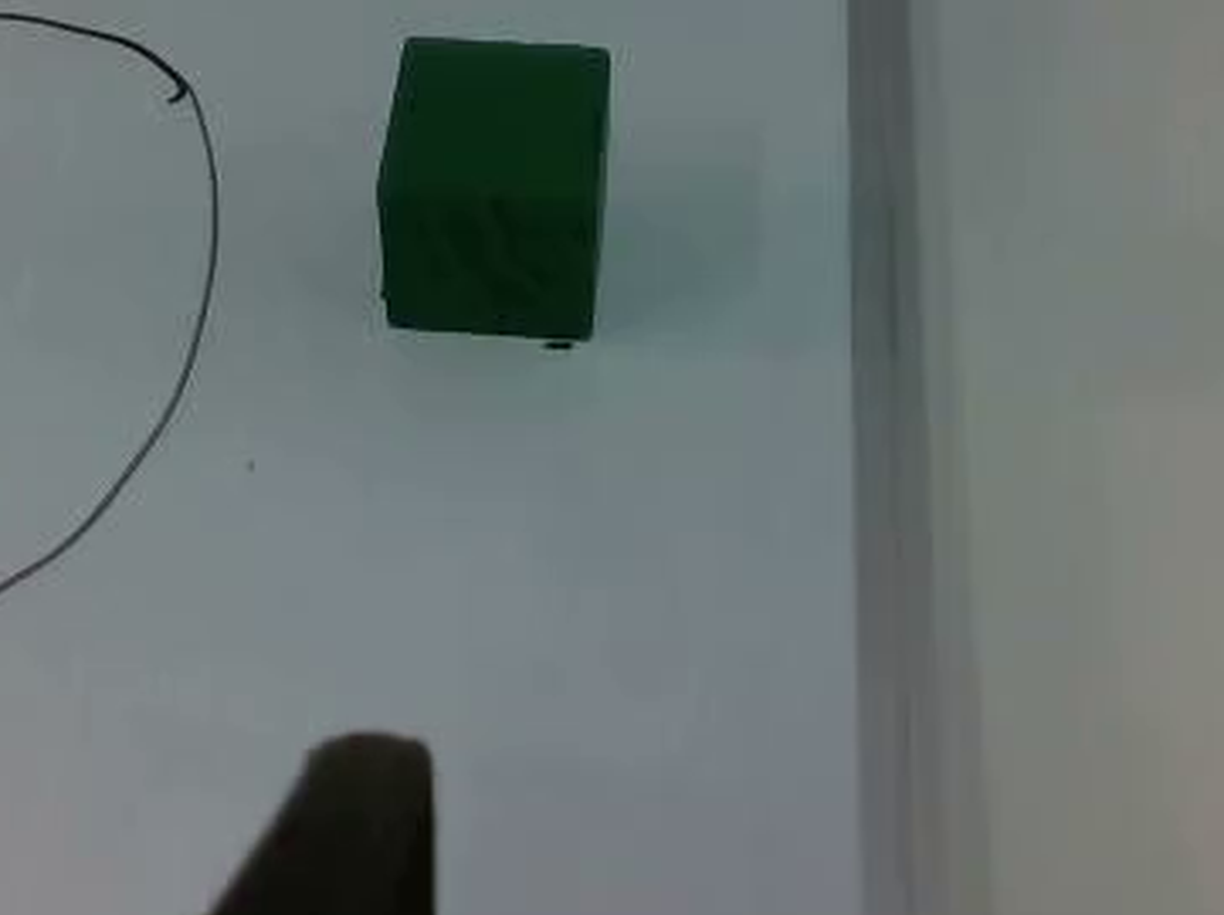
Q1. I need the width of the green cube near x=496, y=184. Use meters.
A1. My estimate is 0.050 meters.

